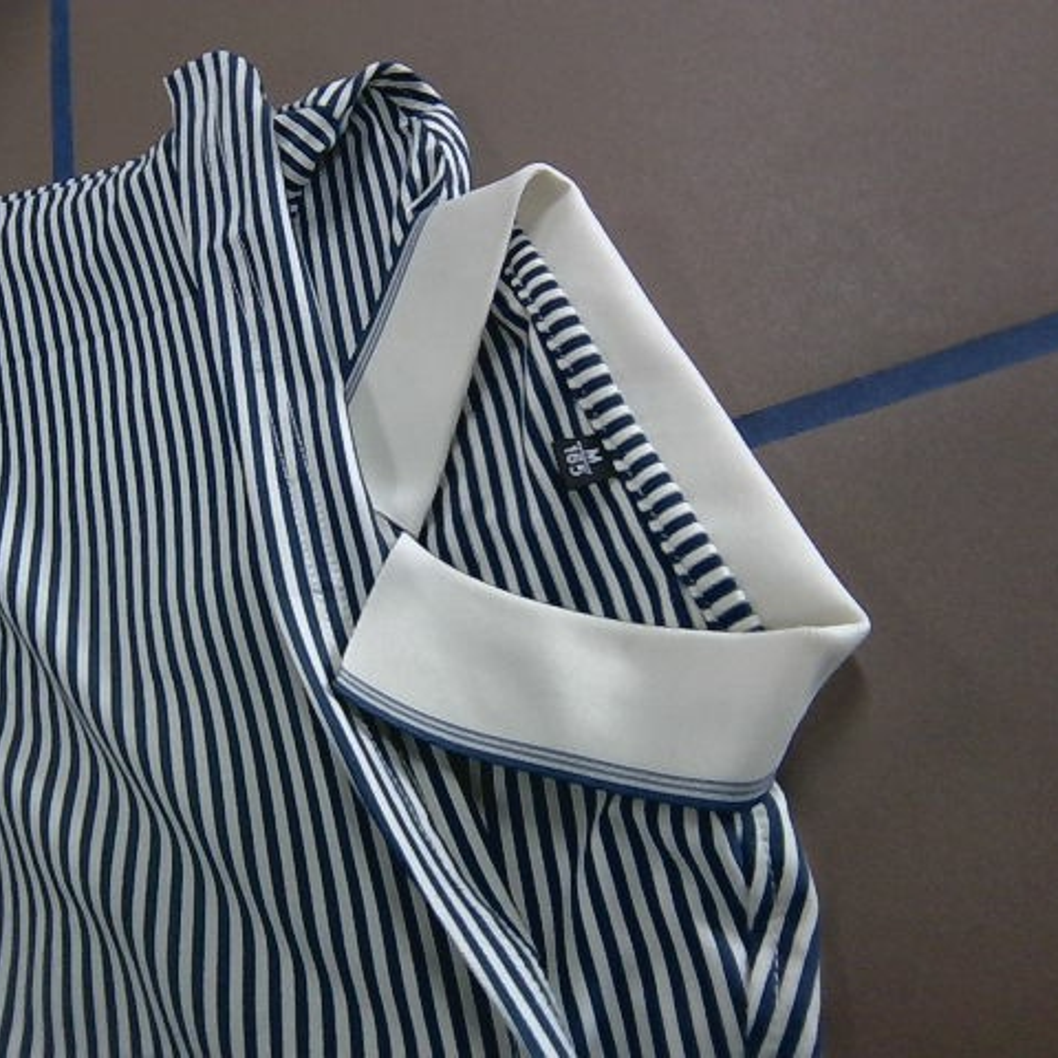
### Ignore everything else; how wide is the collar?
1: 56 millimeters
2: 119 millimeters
2

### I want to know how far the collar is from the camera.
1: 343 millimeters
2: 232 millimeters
2

